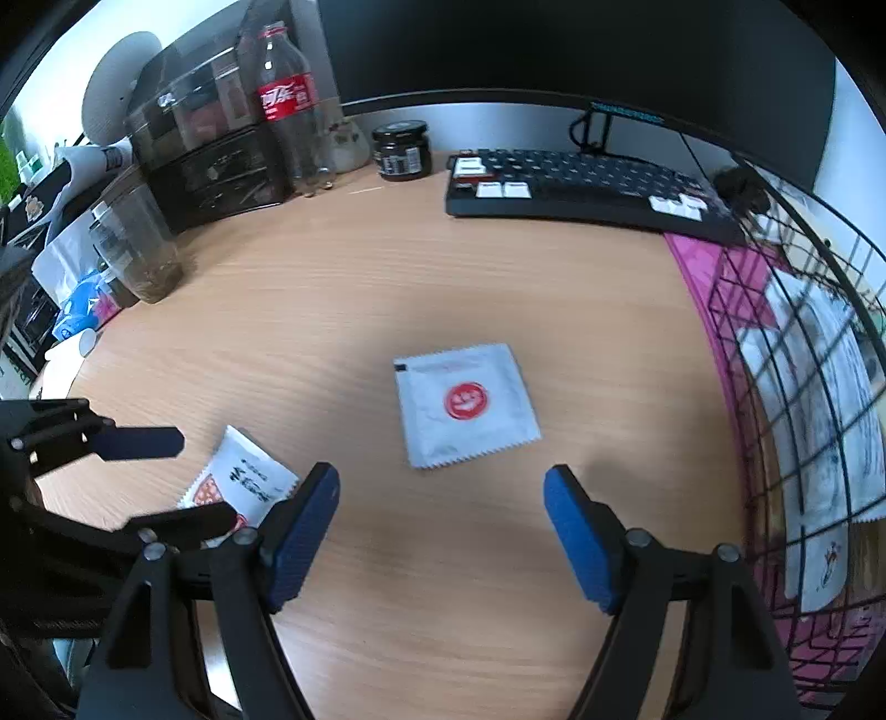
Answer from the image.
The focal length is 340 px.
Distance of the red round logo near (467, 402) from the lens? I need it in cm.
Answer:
About 17.3 cm.
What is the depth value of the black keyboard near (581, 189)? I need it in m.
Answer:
That's 0.262 m.
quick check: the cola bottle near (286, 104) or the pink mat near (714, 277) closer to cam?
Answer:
Should be the pink mat.
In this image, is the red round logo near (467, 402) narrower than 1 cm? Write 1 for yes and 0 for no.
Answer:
0
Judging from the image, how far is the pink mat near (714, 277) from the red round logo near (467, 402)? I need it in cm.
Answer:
About 22.7 cm.
